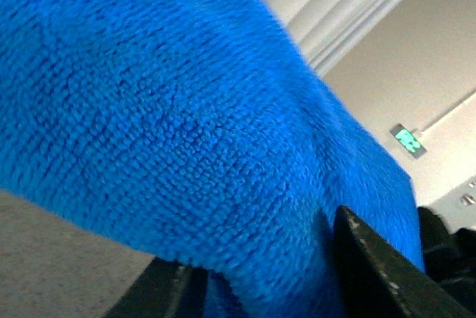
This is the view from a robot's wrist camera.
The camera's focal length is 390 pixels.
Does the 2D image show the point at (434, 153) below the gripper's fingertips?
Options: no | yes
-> no
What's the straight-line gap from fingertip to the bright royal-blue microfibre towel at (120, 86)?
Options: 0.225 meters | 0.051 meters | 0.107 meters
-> 0.051 meters
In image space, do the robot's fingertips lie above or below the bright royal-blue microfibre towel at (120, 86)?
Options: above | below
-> below
